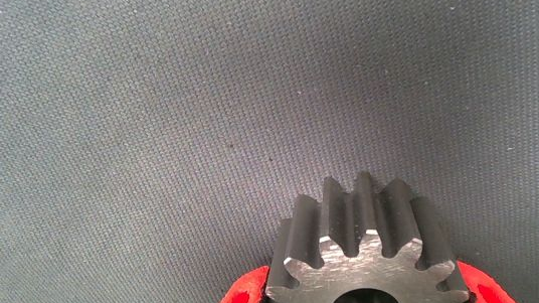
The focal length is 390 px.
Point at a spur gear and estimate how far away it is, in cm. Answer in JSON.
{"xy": [360, 245], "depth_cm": 7.0}
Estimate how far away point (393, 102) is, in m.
0.083
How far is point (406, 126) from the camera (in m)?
0.085
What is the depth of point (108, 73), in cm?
8.2
